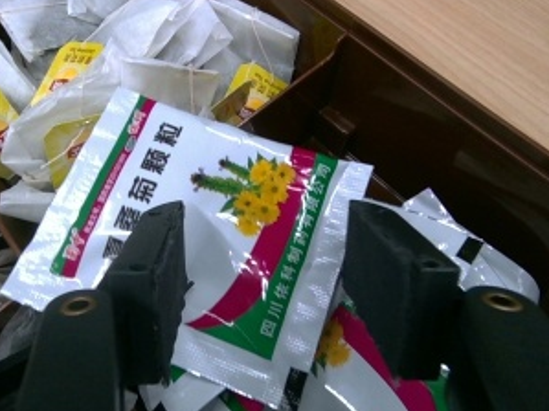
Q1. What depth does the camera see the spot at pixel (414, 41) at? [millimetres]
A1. 218

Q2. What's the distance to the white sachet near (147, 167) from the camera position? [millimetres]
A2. 113

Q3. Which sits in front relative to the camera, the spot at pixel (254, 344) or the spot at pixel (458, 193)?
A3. spot at pixel (254, 344)

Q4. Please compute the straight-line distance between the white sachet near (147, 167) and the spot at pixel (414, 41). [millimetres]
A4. 169

